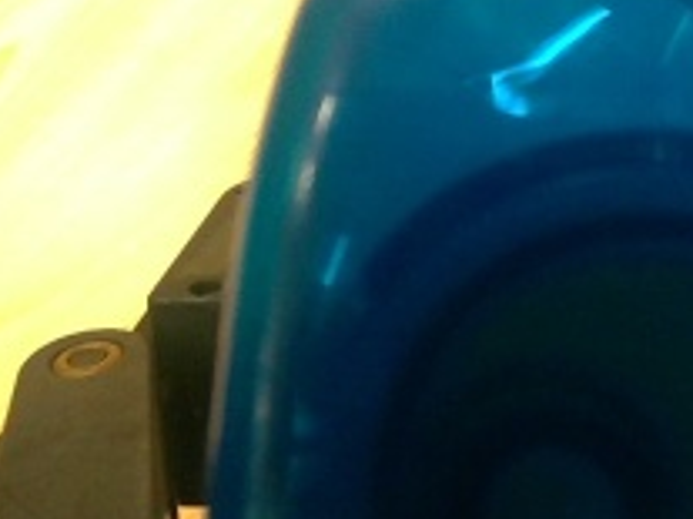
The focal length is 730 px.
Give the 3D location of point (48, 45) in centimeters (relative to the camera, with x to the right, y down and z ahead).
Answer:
(-8.1, -5.9, 20.4)

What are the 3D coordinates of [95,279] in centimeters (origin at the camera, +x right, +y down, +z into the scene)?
(-6.6, 0.5, 20.0)

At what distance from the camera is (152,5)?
0.200 metres

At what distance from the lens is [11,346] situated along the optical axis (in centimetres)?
20.4

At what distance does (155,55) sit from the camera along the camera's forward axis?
0.199 m

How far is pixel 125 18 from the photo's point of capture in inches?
7.90

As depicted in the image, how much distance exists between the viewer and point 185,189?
197 millimetres

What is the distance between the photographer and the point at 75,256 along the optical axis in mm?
201

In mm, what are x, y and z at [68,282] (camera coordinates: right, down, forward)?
(-73, 6, 201)

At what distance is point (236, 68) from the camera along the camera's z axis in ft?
0.641

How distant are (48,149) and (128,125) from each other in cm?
2.3

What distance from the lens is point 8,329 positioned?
8.02 inches

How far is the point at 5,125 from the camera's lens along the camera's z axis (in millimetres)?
205
